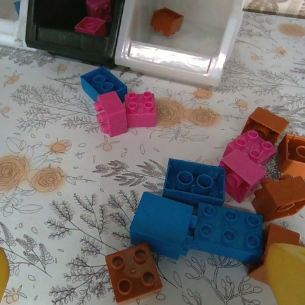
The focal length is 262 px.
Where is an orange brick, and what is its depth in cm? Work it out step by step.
Location: (133, 272)
Endpoints: (125, 249), (140, 295)
Span in the image = sqrt((140 - 125)**2 + (295 - 249)**2) = 48 px
Physical span ~ 3.1 cm
Depth = focal length * physical span / span in the image = 262 * 3.1 / 48 = 16.9 cm
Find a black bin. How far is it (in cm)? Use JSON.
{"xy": [68, 49], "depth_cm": 31.4}
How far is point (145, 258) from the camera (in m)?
0.17
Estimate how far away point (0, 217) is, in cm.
21.9
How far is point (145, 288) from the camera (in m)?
0.17
